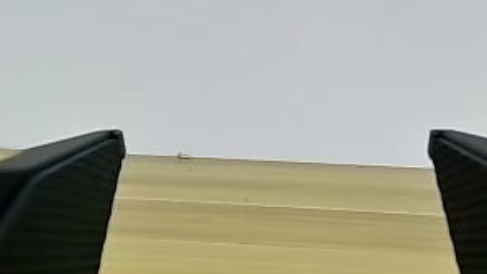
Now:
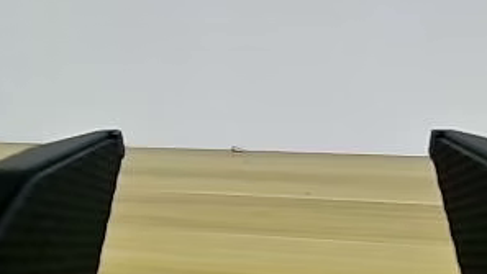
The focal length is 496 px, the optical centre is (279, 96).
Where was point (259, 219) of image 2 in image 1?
[196, 223]
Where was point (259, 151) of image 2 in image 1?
[207, 157]
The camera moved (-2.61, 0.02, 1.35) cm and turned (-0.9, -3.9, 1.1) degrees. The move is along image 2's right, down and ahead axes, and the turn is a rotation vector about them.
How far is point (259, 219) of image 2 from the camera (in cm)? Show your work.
Same point in image 1: (196, 223)
Lens distortion: small
Corrected for the turn = (196, 223) rotated by (0.9, 3.9, -1.1) degrees = (233, 215)
Parallax in x = 233 - 259 = -26 px
Pixels from centre = 233 - 279 = -46 px
Depth = (focal length × move right - pixels from centre × move ahead) / parallax = (496 × (-2.61) - (-46) × 1.35) / (-26) = (-1294.56 - (-62.1)) / (-26) = -1232.46 / (-26) = 47.4 cm
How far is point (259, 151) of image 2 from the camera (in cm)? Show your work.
Same point in image 1: (207, 157)
Lens distortion: small
Corrected for the turn = (207, 157) rotated by (0.9, 3.9, -1.1) degrees = (242, 150)
Parallax in x = 242 - 259 = -17 px
Pixels from centre = 242 - 279 = -37 px
Depth = (focal length × move right - pixels from centre × move ahead) / parallax = (496 × (-2.61) - (-37) × 1.35) / (-17) = (-1294.56 - (-49.95)) / (-17) = -1244.61 / (-17) = 73.2 cm
